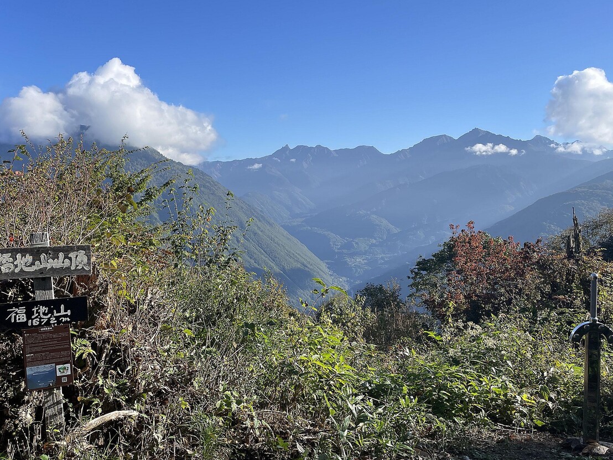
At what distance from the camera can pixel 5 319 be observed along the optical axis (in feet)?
9.39

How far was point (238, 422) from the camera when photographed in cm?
380

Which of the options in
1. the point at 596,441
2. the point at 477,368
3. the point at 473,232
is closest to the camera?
the point at 596,441

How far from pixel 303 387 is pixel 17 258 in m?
2.77

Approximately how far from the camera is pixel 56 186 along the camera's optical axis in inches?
192

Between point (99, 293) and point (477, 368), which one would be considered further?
point (477, 368)

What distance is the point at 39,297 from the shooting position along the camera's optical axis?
120 inches

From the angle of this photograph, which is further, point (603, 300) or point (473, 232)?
point (473, 232)

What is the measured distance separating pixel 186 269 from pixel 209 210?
2.64 metres

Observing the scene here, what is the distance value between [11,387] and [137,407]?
0.94m

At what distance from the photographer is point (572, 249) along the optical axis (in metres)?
18.3

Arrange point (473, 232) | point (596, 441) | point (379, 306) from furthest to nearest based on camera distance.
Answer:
1. point (379, 306)
2. point (473, 232)
3. point (596, 441)

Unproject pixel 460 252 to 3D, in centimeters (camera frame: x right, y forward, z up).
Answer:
(813, 2306, -122)

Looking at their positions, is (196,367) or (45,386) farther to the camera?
(196,367)

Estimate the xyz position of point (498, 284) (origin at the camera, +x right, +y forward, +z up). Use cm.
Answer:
(924, 2105, -266)

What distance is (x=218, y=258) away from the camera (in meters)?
7.78

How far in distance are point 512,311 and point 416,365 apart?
19.9 ft

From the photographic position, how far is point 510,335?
634cm

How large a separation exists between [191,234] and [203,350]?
4.51 metres

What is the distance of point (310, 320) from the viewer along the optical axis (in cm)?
592

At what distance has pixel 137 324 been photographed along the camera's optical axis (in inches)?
145

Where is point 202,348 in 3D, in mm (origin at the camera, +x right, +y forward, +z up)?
(-1021, 4096, -1161)

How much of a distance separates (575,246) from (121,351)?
1969cm
